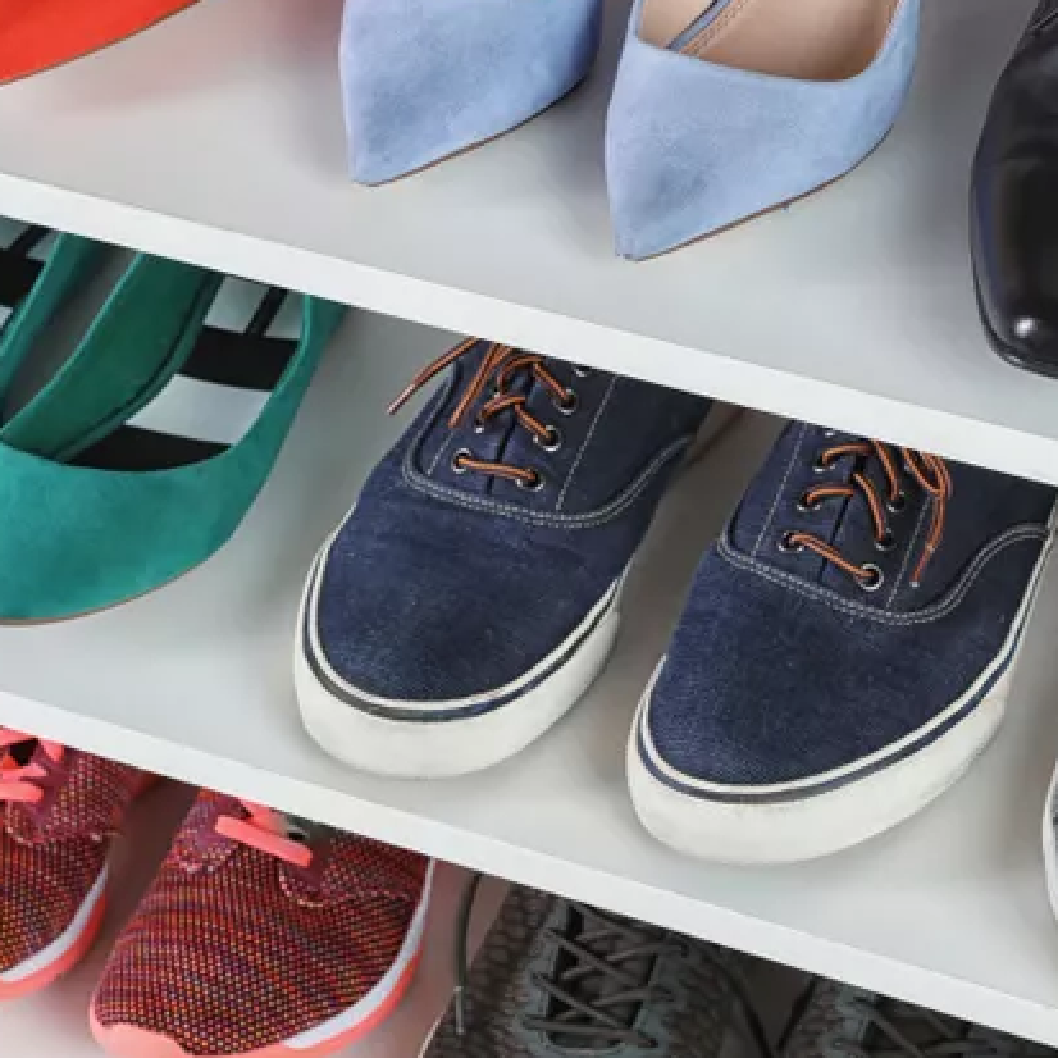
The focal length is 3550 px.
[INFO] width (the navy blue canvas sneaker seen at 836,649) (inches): 4
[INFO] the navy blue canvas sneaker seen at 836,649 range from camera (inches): 43
